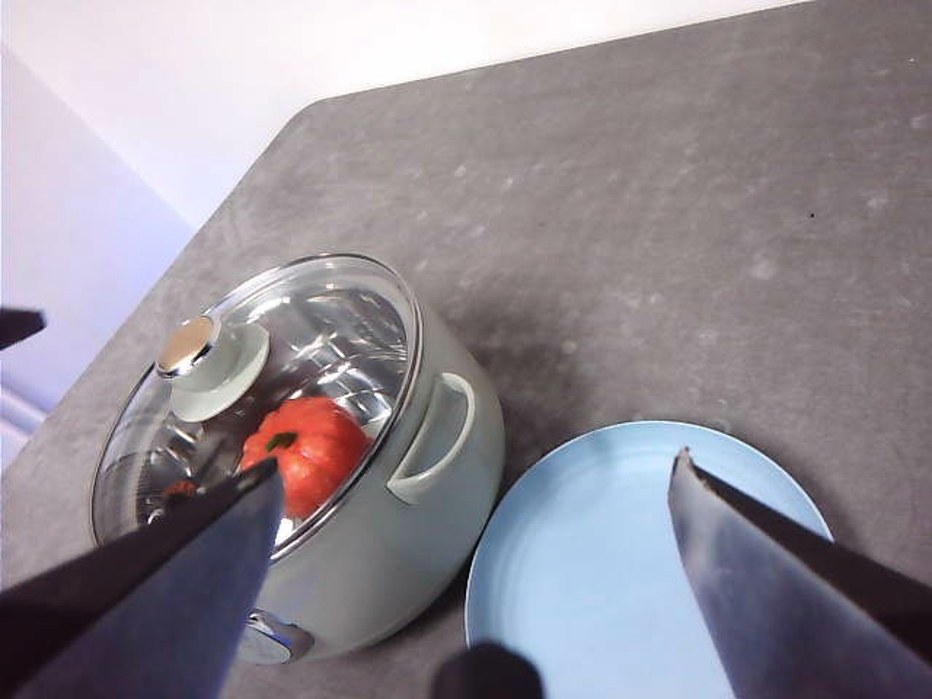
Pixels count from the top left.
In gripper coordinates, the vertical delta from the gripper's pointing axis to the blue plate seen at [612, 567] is 18.6 cm down.
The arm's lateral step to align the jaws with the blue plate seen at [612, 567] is 7.9 cm to the right.
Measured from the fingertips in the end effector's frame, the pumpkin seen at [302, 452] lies 10.9 cm to the left, 13.7 cm down and 24.4 cm forward.
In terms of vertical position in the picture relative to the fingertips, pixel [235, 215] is further up.
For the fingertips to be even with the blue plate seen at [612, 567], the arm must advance 19.6 cm.
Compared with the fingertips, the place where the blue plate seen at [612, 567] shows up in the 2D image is lower.
